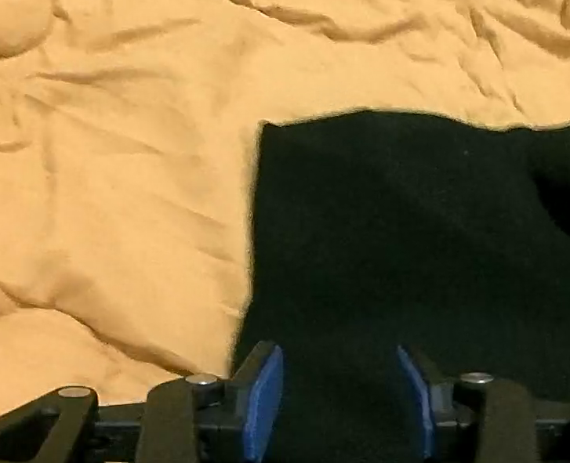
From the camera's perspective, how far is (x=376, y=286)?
0.969 feet

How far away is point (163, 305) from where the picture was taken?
0.27 metres

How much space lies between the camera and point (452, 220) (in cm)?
33.9

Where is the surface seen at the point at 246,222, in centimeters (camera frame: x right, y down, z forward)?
(-2.0, -0.5, 30.7)

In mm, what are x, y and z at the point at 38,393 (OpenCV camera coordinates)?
(-102, 66, 219)

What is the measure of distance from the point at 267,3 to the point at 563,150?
0.879ft

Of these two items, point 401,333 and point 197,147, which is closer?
point 401,333

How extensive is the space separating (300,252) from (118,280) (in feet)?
0.30

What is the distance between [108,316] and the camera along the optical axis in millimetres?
256

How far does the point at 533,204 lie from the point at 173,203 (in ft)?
0.76

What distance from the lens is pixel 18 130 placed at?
0.33 meters

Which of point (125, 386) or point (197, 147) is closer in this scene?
point (125, 386)

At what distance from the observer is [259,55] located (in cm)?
40.1

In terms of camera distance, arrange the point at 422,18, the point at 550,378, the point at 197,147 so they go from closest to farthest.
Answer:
1. the point at 550,378
2. the point at 197,147
3. the point at 422,18

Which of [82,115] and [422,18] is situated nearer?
[82,115]

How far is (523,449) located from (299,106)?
32.4 centimetres

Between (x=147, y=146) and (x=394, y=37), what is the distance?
270 millimetres

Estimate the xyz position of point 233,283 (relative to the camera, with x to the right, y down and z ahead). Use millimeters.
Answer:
(-25, 26, 284)

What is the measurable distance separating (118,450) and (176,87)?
0.28 metres

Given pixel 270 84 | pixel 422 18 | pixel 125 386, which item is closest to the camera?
pixel 125 386

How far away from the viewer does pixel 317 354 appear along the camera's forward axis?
26.1 centimetres

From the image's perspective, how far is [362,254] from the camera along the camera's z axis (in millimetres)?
307

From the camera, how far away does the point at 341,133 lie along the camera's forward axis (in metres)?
0.36
